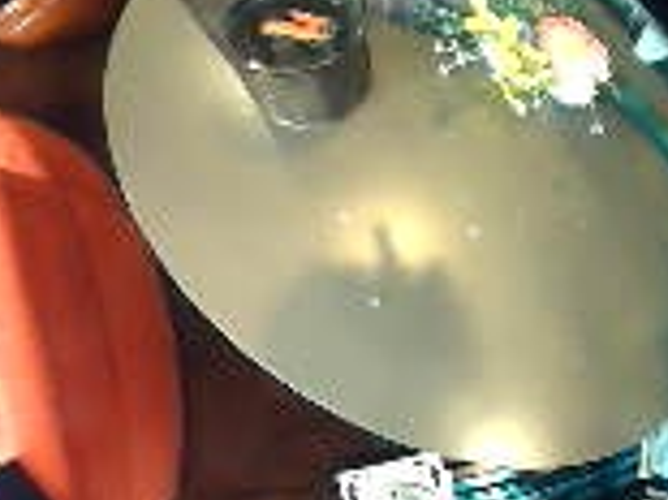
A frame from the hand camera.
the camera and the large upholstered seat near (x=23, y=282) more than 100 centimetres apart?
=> No
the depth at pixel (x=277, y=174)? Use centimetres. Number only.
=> 32.8
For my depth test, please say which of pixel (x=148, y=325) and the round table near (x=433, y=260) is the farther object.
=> pixel (x=148, y=325)
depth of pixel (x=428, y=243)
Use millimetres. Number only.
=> 311
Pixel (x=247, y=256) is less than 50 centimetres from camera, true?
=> Yes
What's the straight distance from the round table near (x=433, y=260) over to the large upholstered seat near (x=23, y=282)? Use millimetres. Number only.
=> 708
